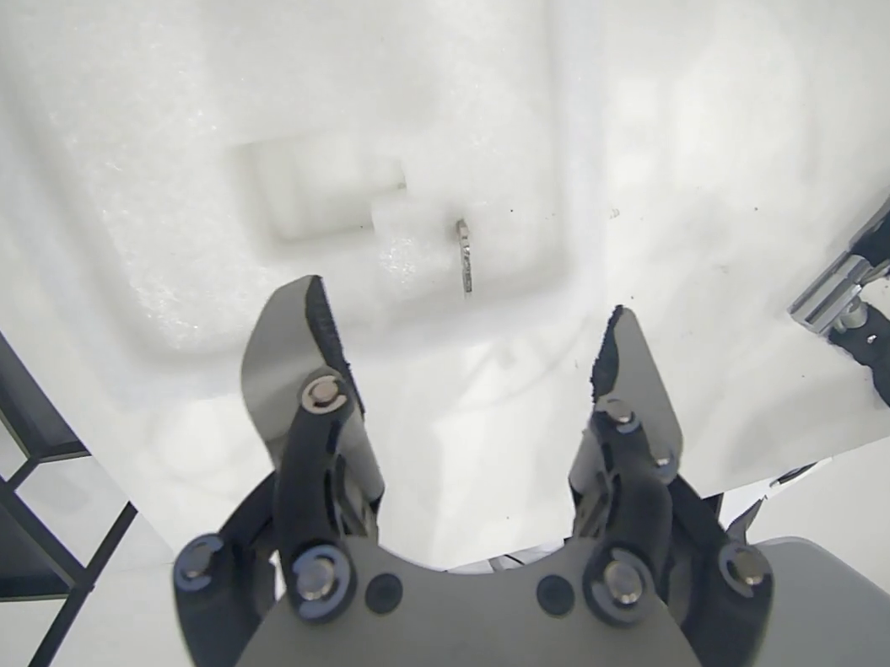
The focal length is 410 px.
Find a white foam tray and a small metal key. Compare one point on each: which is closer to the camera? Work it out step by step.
White foam tray: pixel (209, 110), depth ≈ 13.0 cm
Small metal key: pixel (464, 256), depth ≈ 19.4 cm
Compare the depths: 13.0 < 19.4
Closer to the camera: white foam tray
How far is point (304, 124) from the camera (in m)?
0.147
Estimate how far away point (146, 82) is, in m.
0.120
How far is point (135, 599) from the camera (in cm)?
121.0
